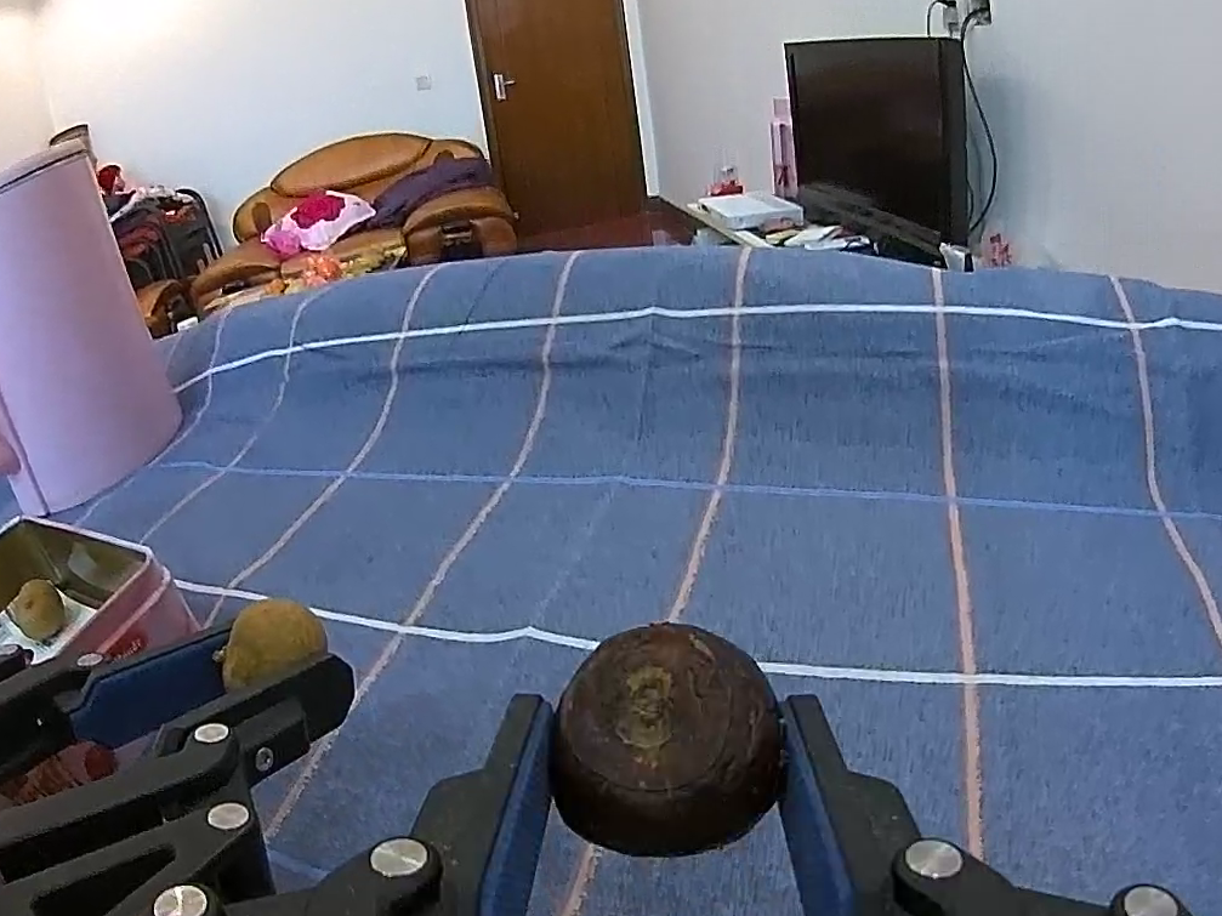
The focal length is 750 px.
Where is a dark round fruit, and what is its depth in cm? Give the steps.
Position in the image: (665, 757)
Opposite edges: (555, 740), (782, 740)
Size in pixels = 782 - 555 = 227 px
Actual size ≈ 3.4 cm
Distance from the camera = focal length * actual size / size in pixels = 750 * 3.4 / 227 = 11.2 cm
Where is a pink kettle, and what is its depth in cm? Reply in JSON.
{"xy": [58, 357], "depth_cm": 32.7}
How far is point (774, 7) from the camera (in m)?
2.050
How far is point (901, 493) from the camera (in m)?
0.269
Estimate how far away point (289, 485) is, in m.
0.332
